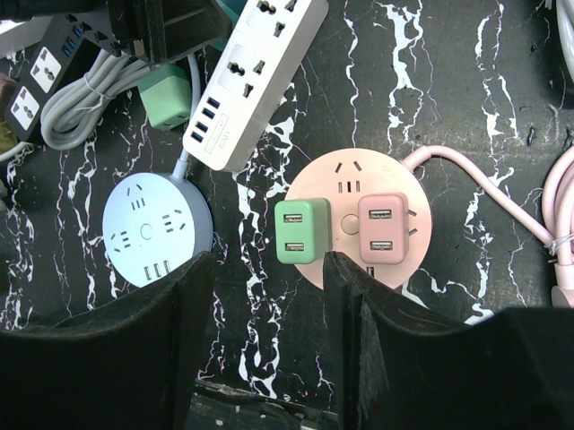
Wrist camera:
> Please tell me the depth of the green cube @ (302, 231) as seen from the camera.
0.217 metres
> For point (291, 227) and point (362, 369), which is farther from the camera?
Point (291, 227)
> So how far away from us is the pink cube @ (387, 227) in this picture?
0.198 metres
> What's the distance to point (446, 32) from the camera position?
0.245 metres
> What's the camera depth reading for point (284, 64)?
0.269 metres
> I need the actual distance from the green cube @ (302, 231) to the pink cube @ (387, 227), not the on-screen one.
0.051 metres
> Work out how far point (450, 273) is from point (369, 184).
0.090 metres
